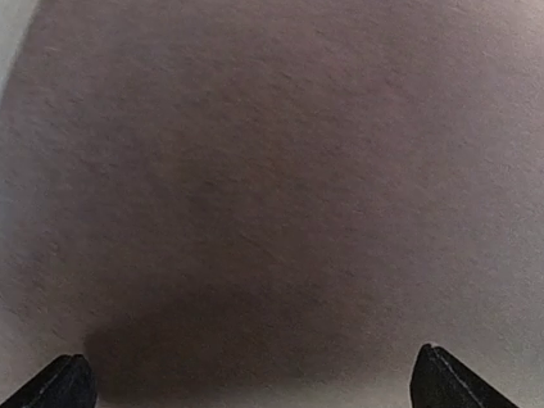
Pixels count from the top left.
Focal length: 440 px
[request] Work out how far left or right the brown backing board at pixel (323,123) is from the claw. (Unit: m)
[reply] Right 0.018 metres
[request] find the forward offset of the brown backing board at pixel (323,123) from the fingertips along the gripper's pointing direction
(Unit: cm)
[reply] 3.7 centimetres
